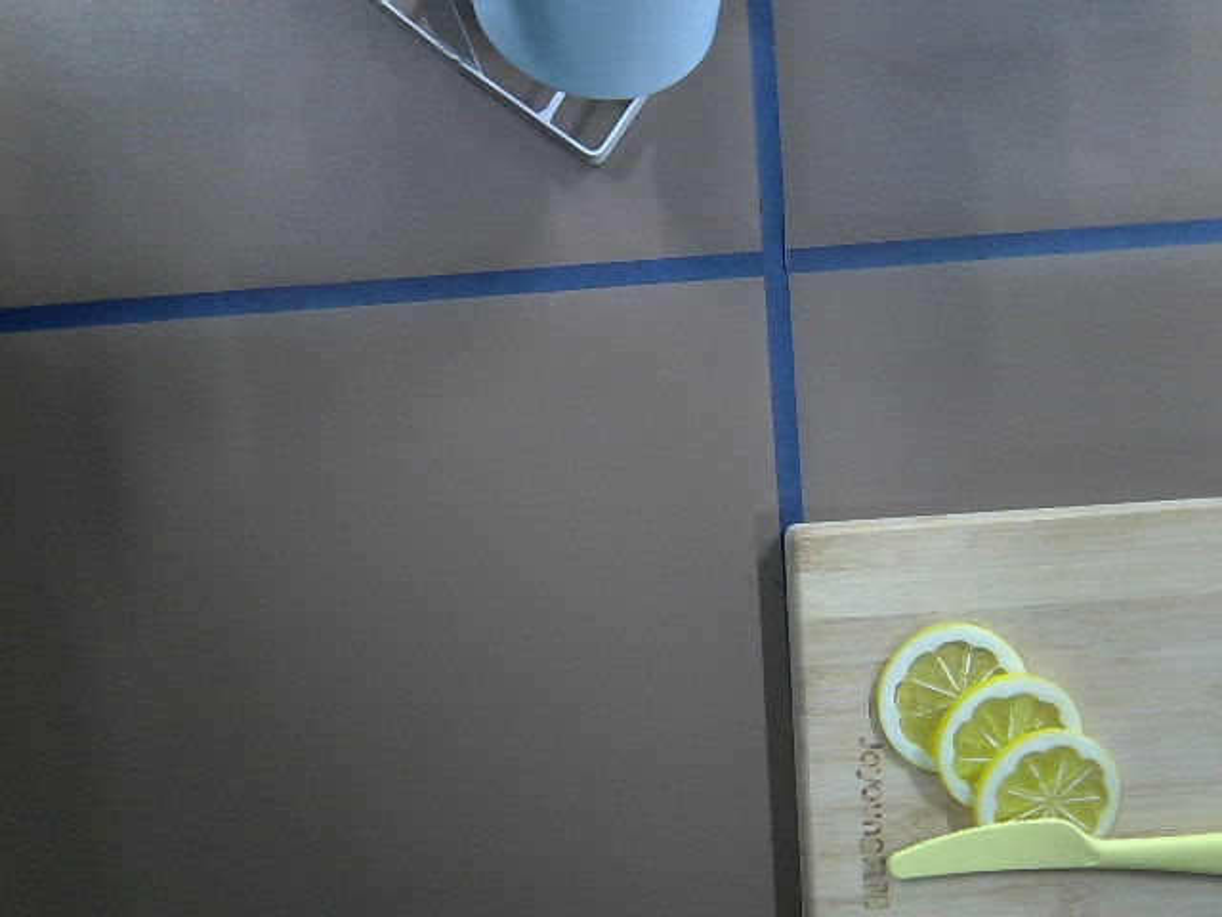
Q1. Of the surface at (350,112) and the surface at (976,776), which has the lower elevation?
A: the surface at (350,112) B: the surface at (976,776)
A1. A

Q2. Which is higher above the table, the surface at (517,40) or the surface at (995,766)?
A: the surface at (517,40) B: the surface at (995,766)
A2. A

